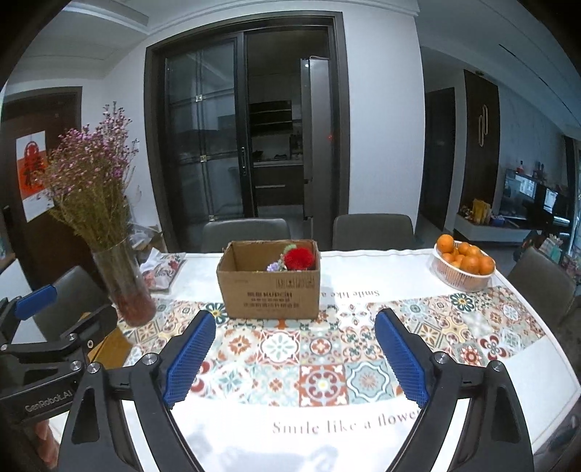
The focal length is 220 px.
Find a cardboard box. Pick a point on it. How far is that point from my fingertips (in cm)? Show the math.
Where the fingertips would meet: at (295, 311), depth ≈ 12.9 cm
Cardboard box: at (253, 292), depth ≈ 49.9 cm
Ahead = object depth - fingertip depth = 49.9 - 12.9 = 37.0 cm
Right of the fingertips ≈ -9.4 cm
Down from the fingertips ≈ 6.0 cm
Total distance = √(ahead² + right² + down²) = √(37.0² + (-9.4)² + 6.0²) = 38.6 cm
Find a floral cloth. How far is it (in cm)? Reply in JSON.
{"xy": [327, 361], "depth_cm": 42.9}
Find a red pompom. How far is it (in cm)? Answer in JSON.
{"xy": [299, 257], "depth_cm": 55.7}
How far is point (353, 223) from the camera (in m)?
0.883
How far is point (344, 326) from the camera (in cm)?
51.6
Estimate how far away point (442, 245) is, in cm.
66.7
